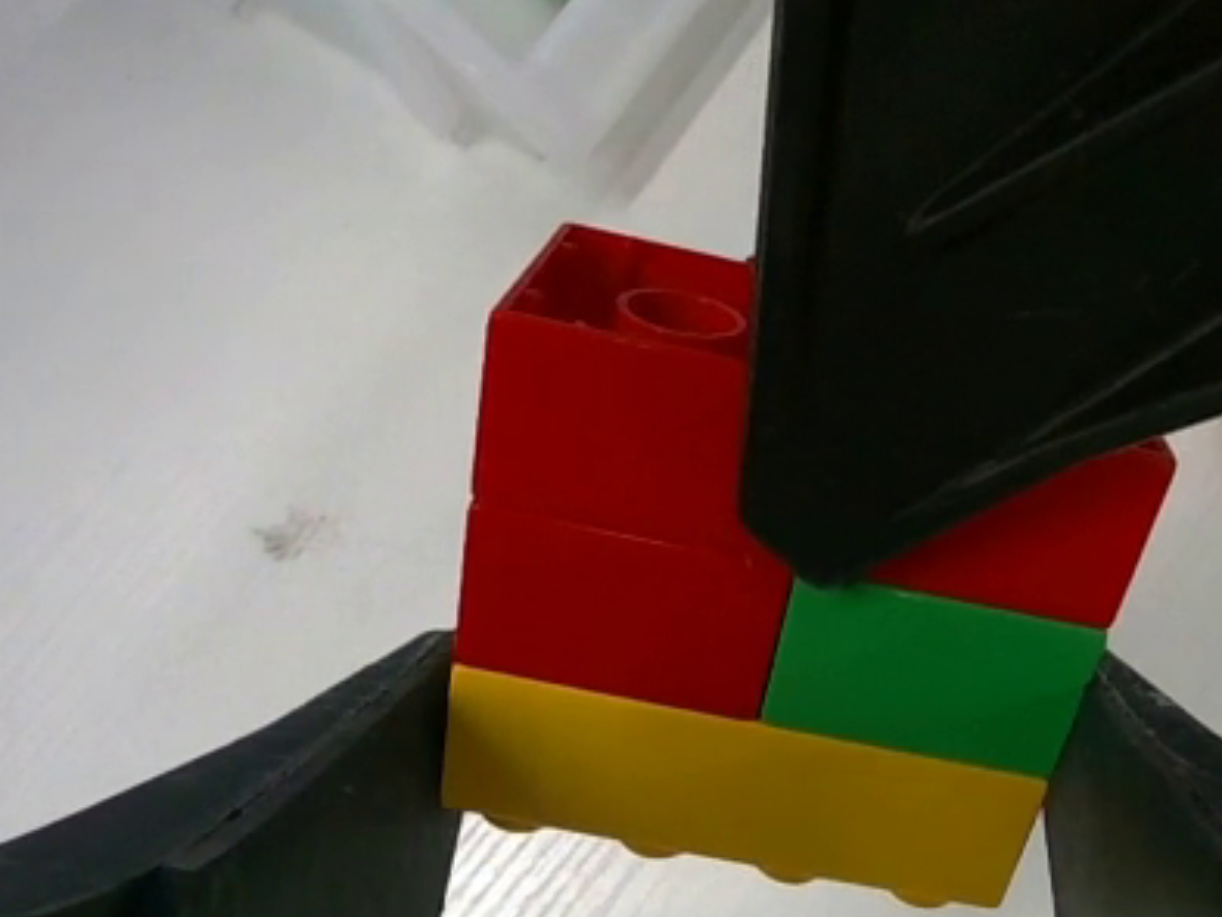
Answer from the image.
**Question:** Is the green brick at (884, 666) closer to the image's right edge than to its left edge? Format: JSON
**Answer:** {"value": "yes"}

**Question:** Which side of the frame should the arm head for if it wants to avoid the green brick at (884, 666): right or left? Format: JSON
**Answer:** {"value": "left"}

